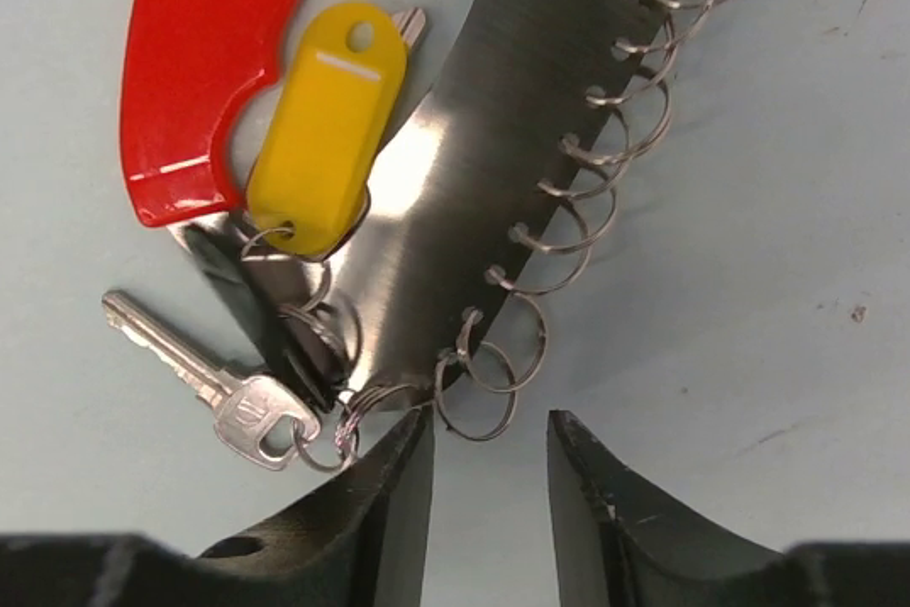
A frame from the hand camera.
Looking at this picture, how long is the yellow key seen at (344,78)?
0.049 metres.

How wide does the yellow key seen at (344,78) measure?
0.020 metres.

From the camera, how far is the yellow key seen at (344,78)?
0.124 metres.

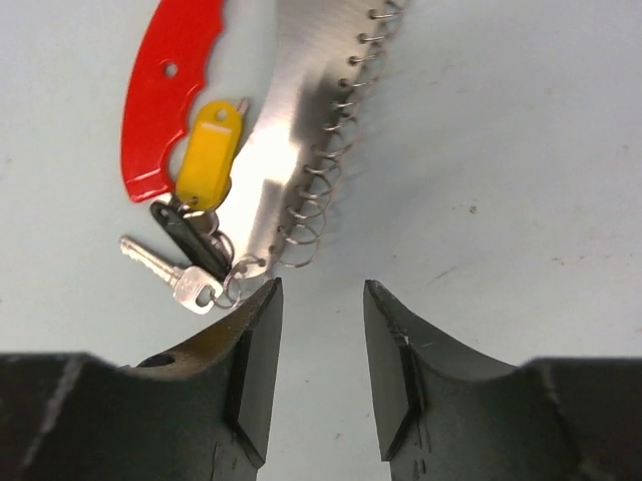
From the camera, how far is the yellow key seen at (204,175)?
0.173 metres.

